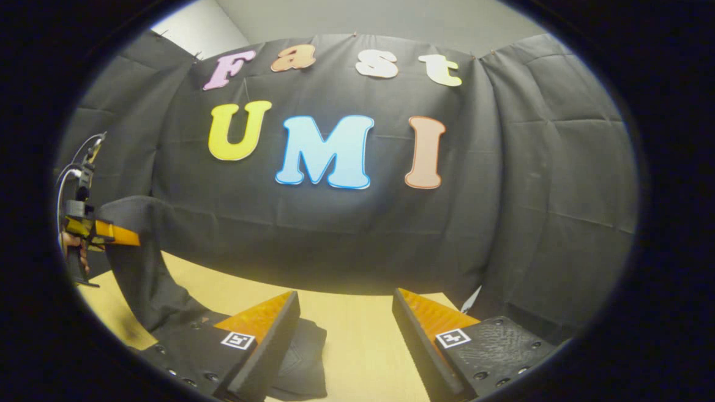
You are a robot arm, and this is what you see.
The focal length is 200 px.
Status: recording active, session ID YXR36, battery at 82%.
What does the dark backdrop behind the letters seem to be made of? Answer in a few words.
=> Black fabric
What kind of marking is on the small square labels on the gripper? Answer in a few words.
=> Black and white marker patterns
Point (390, 212) closer than 40 centimetres to the lens? (yes/no)
=> no
How far from the camera would you say point (240, 109) is in cm? Roughly is fine.
=> 63 centimetres
How much distance separates the camera from point (242, 183) in cm? Roughly is fine.
=> 66 centimetres
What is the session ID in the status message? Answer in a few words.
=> YXR36
what is distance of the point @ (359, 345) to the camera
Report lengths in cm. Roughly is fine.
=> 33 centimetres
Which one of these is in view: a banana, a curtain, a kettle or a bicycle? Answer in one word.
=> Curtain
